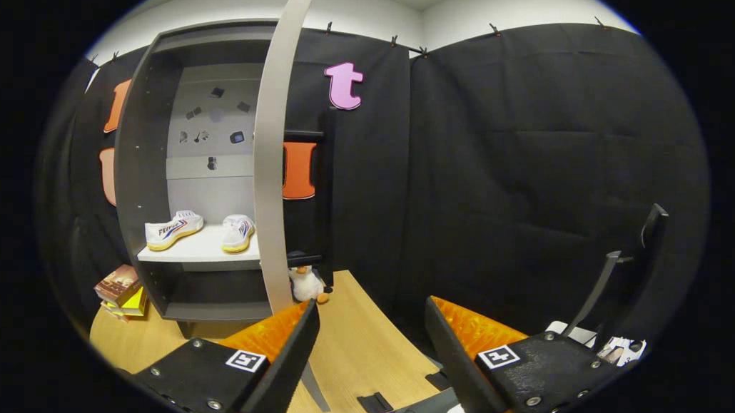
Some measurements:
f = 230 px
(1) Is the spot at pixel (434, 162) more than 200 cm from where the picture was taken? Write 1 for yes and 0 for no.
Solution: 0
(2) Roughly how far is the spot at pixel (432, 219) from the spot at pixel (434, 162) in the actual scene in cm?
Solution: 29.9 cm.
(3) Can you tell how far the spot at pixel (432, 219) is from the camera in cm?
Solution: 103.9 cm.
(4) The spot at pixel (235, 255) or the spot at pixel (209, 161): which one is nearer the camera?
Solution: The spot at pixel (235, 255).
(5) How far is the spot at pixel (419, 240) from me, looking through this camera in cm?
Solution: 110.5 cm.
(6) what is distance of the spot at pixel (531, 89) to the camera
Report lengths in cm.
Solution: 56.5 cm.
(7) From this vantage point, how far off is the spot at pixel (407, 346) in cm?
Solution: 53.3 cm.
